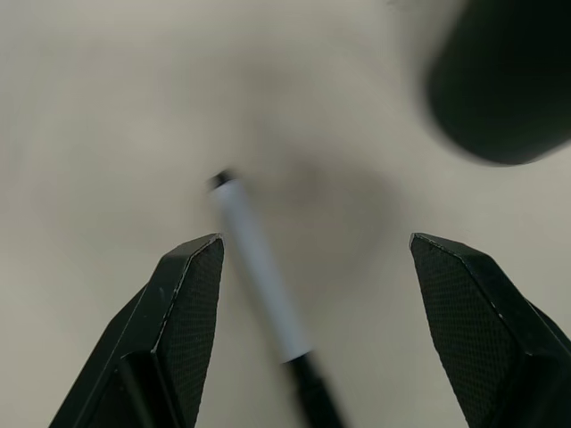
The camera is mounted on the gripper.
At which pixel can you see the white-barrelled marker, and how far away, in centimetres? x=260, y=264, 13cm
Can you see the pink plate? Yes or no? no
